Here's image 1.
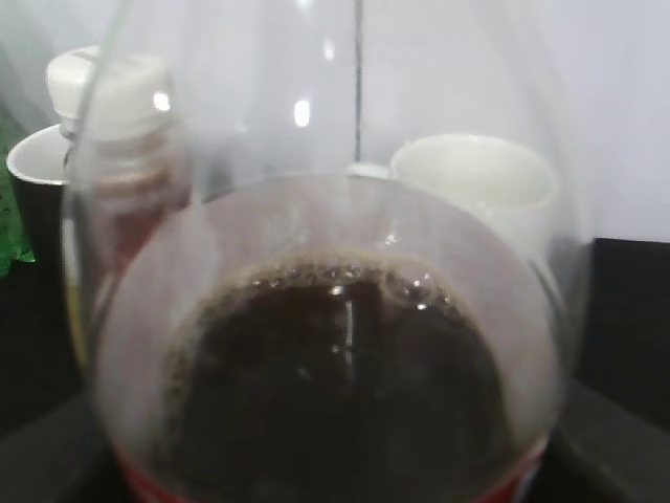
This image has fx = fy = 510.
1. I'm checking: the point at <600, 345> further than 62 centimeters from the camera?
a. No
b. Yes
a. No
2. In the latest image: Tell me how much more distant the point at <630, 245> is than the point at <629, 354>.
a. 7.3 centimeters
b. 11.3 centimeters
a. 7.3 centimeters
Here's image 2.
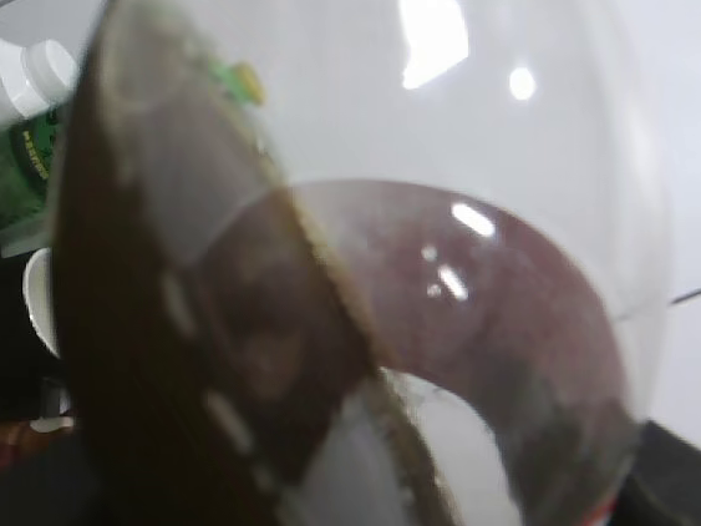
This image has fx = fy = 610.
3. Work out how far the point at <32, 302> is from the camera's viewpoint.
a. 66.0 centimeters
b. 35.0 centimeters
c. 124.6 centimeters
b. 35.0 centimeters
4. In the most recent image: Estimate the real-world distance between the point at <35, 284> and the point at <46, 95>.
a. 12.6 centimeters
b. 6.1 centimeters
a. 12.6 centimeters
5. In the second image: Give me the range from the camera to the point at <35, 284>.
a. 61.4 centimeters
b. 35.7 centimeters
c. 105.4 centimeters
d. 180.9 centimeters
b. 35.7 centimeters
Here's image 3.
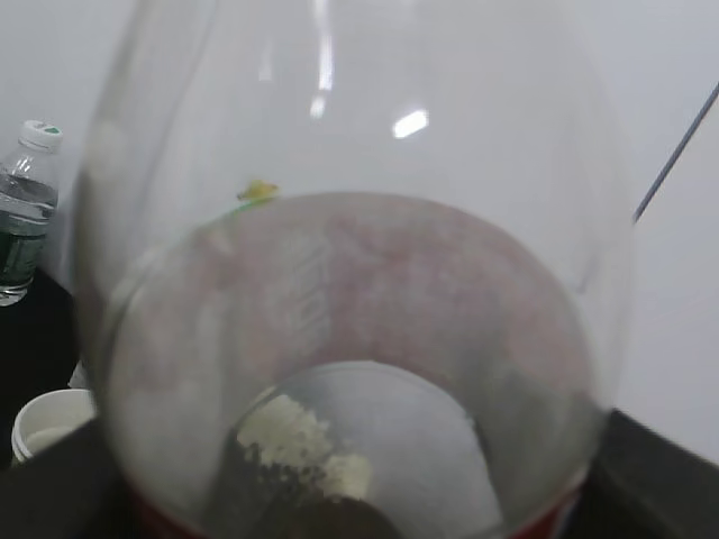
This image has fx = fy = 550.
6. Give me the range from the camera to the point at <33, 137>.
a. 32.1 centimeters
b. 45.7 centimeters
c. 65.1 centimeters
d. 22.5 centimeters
b. 45.7 centimeters
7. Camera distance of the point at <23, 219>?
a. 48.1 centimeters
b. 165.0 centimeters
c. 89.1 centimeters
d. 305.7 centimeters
a. 48.1 centimeters
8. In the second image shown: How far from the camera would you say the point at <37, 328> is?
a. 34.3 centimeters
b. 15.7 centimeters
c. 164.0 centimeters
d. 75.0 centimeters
a. 34.3 centimeters
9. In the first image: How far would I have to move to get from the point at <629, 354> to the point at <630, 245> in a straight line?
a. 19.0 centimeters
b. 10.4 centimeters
b. 10.4 centimeters
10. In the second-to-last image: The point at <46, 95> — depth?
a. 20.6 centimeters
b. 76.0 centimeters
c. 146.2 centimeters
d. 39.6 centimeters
d. 39.6 centimeters
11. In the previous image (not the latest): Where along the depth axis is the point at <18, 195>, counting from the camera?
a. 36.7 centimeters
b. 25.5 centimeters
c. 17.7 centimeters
a. 36.7 centimeters
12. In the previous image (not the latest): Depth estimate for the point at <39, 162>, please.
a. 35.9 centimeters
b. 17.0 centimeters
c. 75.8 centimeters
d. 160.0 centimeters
a. 35.9 centimeters
